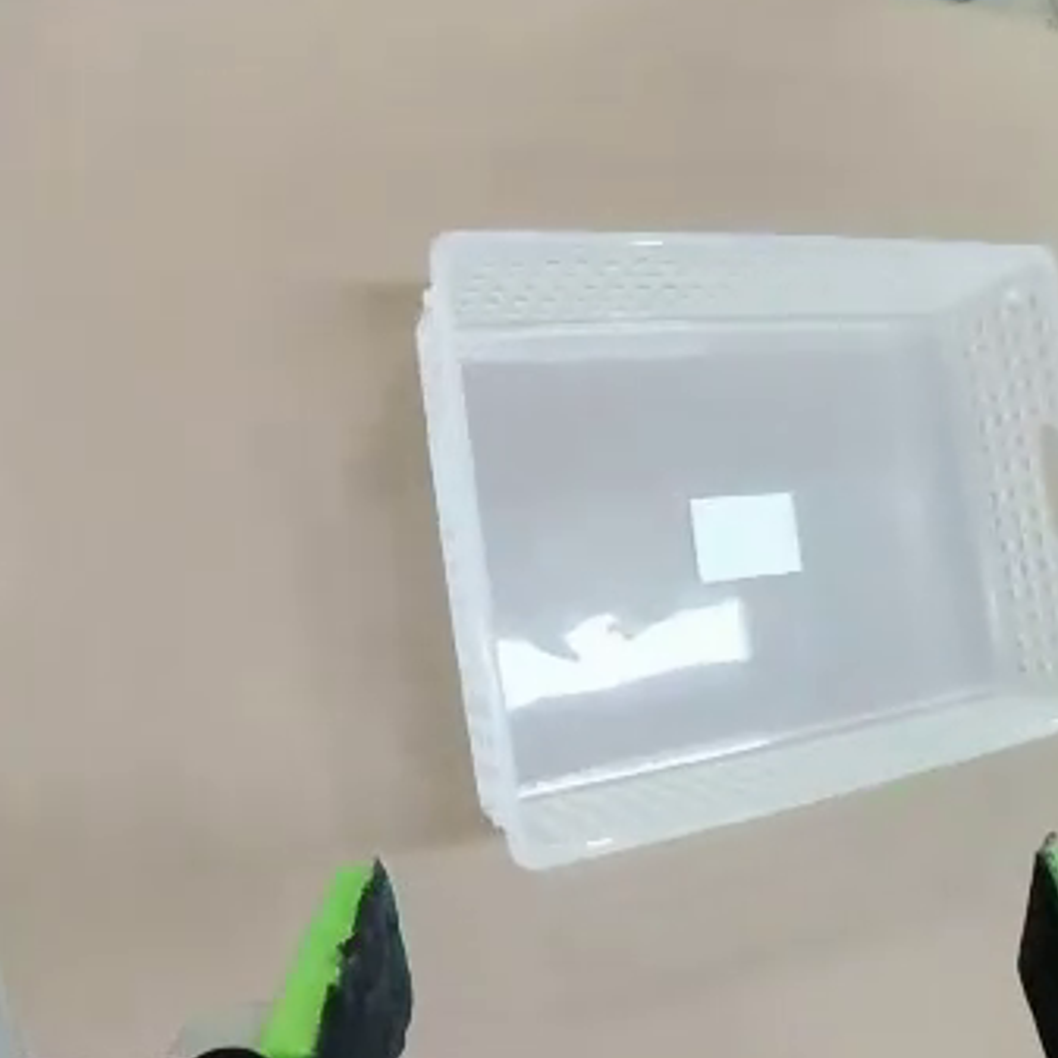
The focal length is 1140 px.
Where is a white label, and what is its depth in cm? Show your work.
Location: (745, 535)
Opposite edges: (741, 497), (750, 575)
Size in pixels = sqrt((750 - 741)^2 + (575 - 497)^2) = 79 px
True size: about 3.3 cm
Distance = focal length * true size / size in pixels = 1140 * 3.3 / 79 = 47.6 cm
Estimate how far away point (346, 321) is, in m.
0.421
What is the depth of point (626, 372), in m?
0.469
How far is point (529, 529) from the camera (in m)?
0.443
